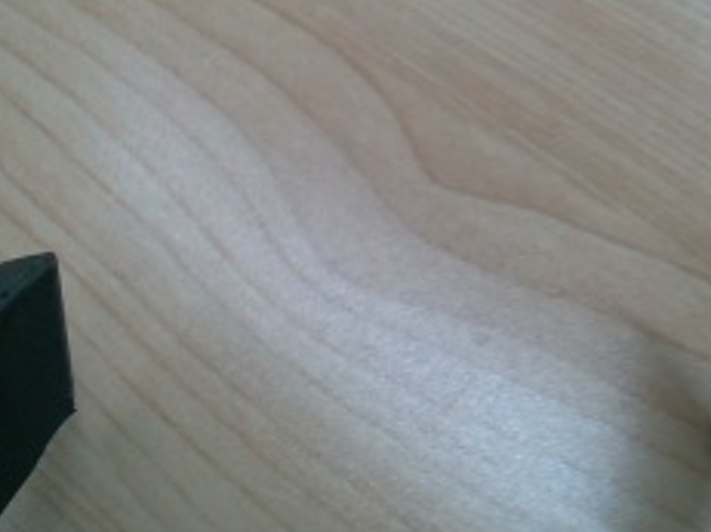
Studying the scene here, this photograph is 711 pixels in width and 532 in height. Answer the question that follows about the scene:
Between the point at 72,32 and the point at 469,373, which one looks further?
the point at 72,32

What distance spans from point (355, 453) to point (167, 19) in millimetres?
93

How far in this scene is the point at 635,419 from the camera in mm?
106

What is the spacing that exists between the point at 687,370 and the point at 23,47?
0.137m

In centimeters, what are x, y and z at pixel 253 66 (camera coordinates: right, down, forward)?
(-2.0, -3.9, 12.9)

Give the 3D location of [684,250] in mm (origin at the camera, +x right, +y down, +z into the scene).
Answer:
(56, -3, 116)

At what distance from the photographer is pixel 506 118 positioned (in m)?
0.125

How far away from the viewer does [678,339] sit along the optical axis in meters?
0.111

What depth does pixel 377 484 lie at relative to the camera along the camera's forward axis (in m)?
0.102

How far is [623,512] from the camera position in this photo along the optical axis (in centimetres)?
10.1

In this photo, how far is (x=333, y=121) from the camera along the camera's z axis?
0.124 meters

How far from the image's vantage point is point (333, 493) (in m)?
0.101

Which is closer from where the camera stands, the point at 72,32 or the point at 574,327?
the point at 574,327

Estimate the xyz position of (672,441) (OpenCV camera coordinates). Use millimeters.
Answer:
(49, 27, 105)

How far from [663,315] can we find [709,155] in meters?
0.033

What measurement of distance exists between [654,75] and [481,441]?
7.8 cm

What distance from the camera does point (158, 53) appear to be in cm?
13.0

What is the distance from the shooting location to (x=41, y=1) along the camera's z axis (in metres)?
0.135

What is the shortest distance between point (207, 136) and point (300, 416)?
0.054 m
